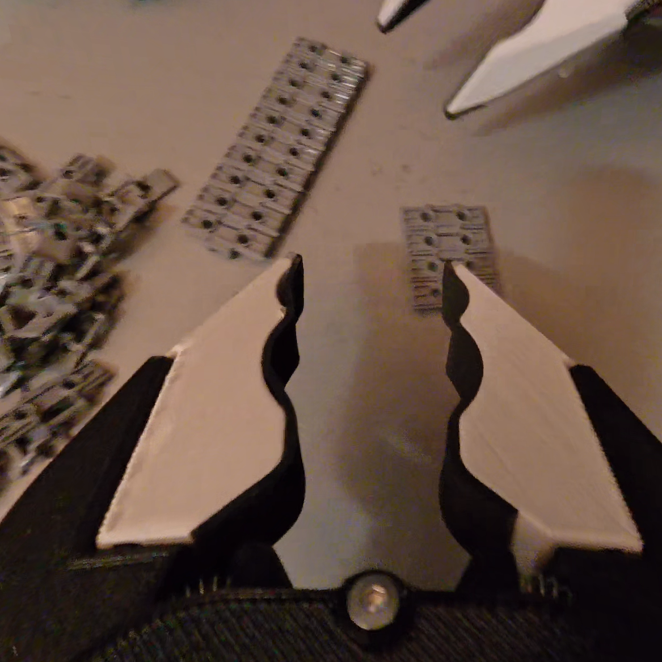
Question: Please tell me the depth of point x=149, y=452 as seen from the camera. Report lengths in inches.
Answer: It's roughly 3.1 inches from the lens.

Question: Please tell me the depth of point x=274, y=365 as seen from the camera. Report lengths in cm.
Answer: Close to 9.8 centimeters.

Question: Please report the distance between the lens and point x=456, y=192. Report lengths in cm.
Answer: It's 20.6 centimeters away.

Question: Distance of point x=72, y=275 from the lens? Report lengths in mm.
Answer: About 188 millimeters from the camera.

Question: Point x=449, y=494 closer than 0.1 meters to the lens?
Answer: yes

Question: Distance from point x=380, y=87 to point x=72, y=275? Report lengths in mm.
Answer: About 165 millimeters apart.

